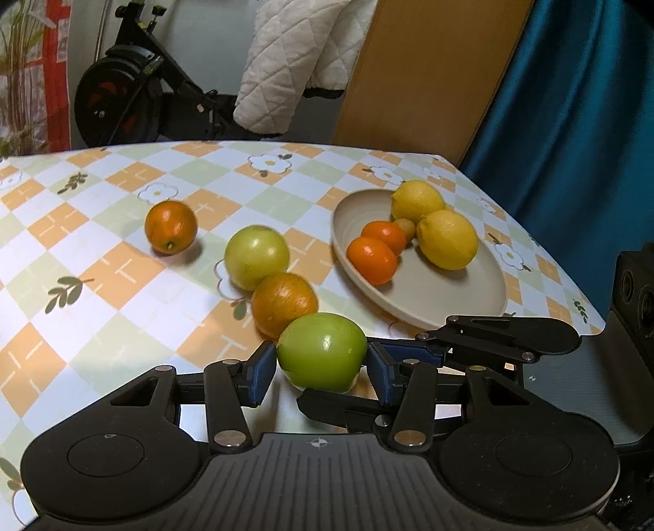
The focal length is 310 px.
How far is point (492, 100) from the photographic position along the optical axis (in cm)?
52.9

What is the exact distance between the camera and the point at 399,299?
255 millimetres

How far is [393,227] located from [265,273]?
129 mm

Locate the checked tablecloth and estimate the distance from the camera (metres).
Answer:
[102,294], 0.183 metres

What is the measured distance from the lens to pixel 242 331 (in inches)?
7.86

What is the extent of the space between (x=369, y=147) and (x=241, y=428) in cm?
69.2

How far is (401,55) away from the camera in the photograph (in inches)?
19.35

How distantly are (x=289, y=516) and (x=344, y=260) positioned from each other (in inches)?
8.08

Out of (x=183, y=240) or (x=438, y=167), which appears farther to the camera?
(x=438, y=167)

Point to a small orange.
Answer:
(171,228)

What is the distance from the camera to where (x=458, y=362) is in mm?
152

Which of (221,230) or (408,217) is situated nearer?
(221,230)

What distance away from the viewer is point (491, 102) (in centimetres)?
53.2

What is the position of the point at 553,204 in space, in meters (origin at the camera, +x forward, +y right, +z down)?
(0.497, 0.496, -0.153)

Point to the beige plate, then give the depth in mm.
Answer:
(445, 301), 268 mm

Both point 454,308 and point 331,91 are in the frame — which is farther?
point 331,91

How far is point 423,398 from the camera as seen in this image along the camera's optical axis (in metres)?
0.079

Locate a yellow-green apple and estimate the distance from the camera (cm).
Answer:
[257,257], 19.9 cm

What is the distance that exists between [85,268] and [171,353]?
111mm

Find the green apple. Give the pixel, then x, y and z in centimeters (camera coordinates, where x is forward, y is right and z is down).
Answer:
[322, 358], at (13.5, 0.1, 3.7)

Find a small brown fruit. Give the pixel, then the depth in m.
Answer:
(405, 226), 0.293 m

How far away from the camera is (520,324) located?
153mm

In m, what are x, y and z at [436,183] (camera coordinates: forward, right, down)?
(0.482, 0.201, -0.160)
